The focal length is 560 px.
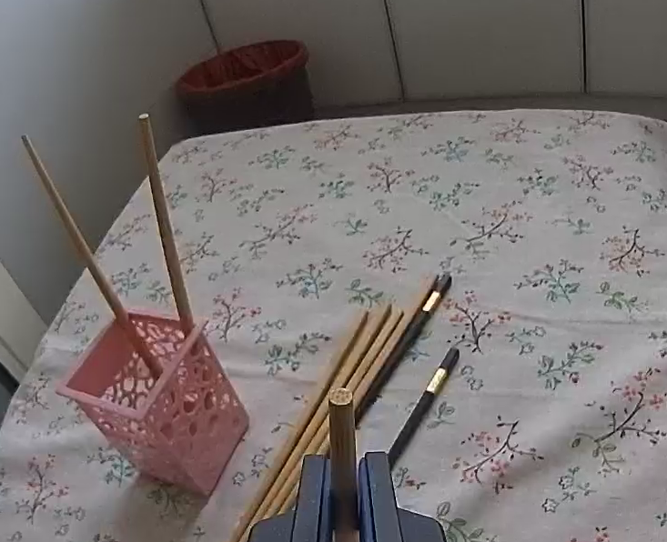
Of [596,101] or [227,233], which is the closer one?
[227,233]

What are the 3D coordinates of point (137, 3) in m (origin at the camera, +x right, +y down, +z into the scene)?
(-0.363, -0.507, 0.919)

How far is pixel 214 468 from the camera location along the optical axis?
1.140 ft

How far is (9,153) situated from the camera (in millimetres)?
664

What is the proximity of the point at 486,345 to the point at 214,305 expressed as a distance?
0.773 feet

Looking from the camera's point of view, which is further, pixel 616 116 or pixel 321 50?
pixel 321 50

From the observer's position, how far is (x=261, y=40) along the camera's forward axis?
117.3 centimetres

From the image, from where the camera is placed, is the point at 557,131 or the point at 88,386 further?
the point at 557,131

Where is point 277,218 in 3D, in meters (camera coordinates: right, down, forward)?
(-0.056, -0.052, 0.555)

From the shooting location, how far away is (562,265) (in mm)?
424

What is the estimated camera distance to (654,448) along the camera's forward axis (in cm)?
28.9

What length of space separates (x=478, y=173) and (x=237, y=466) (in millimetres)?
356

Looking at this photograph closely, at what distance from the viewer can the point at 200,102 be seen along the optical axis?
979mm

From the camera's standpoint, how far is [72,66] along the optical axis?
0.773 meters

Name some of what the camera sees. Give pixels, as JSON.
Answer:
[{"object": "bin", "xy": [246, 80]}]

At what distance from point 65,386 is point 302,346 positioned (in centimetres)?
18.2

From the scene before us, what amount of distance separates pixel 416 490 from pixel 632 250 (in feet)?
0.877

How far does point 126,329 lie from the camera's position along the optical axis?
1.143 ft
